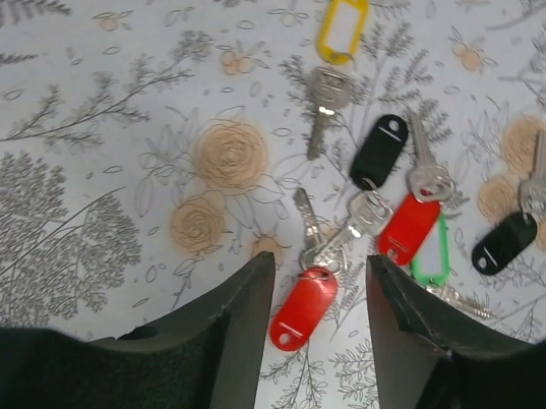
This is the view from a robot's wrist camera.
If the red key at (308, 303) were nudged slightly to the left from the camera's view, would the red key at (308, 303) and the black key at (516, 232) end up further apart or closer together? further apart
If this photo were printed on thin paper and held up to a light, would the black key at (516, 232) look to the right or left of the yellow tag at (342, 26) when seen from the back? left
